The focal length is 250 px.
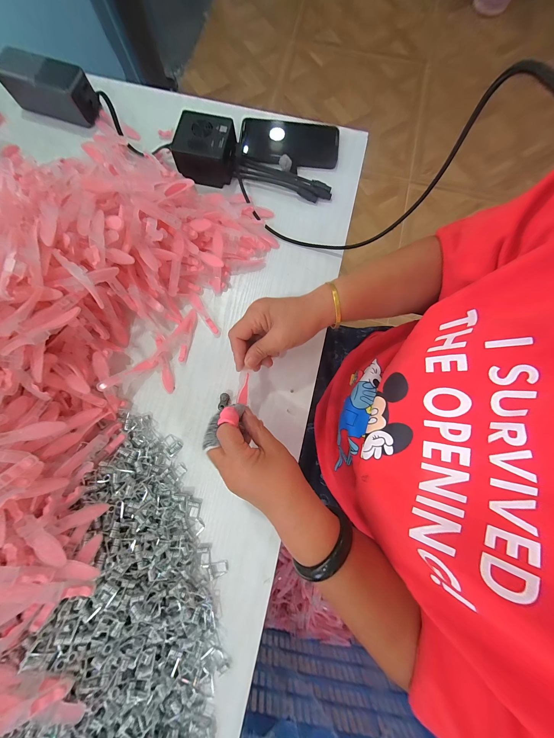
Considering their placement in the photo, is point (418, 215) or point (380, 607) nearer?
point (380, 607)

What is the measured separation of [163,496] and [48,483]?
0.113 meters

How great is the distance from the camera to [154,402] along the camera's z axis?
1.087 ft

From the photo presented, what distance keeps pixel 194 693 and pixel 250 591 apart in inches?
4.38

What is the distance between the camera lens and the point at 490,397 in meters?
0.194

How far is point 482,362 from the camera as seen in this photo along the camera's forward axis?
19.6 centimetres

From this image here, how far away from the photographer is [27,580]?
212 millimetres

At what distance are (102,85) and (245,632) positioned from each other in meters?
0.809

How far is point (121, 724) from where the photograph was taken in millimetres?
238

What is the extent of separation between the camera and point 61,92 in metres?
0.367

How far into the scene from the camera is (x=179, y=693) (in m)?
0.263

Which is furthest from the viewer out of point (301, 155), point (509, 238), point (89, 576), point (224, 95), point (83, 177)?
point (224, 95)

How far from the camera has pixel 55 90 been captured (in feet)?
1.203

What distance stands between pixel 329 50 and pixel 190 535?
2.574 m

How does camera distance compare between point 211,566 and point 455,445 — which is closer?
point 455,445

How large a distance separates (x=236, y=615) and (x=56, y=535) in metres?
0.216

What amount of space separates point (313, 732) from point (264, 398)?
0.820 metres

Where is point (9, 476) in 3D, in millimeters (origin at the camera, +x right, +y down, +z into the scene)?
(-236, 95, 217)

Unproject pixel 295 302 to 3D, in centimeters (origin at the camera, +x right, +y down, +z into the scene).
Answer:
(2.0, -7.1, 26.1)

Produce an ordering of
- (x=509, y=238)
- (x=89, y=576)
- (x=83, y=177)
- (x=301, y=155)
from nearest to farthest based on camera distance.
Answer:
(x=509, y=238)
(x=89, y=576)
(x=83, y=177)
(x=301, y=155)

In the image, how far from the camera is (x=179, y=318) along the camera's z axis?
34.6cm

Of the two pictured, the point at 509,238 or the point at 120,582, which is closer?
the point at 509,238

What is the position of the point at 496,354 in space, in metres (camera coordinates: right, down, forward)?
(0.169, -0.011, 0.188)
